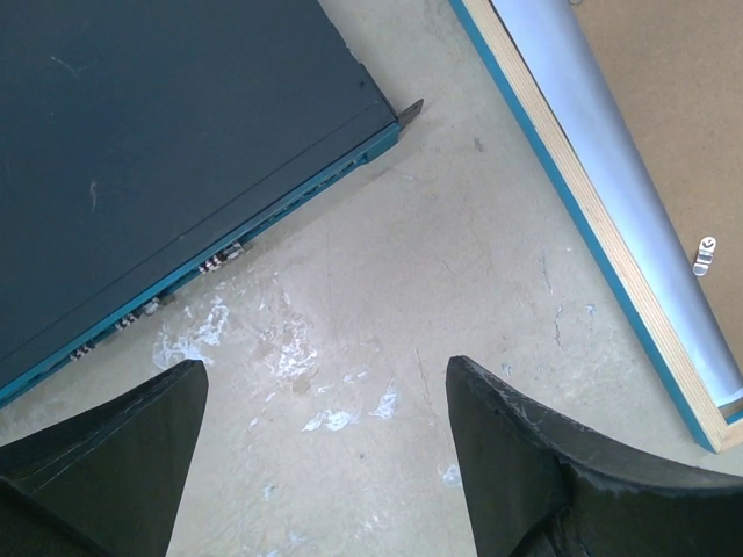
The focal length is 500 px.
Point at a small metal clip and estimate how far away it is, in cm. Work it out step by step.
Position in the image: (705, 250)
Edge pixels: (699, 275), (710, 237)
Size in the image = sqrt((710 - 699)^2 + (275 - 237)^2) = 40 px
True size: about 2.5 cm
Distance = focal length * true size / size in the image = 500 * 2.5 / 40 = 31.2 cm
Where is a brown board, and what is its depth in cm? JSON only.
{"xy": [719, 69], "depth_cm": 27.0}
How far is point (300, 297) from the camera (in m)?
0.35
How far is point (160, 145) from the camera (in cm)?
31.2
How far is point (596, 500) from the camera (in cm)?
6.2
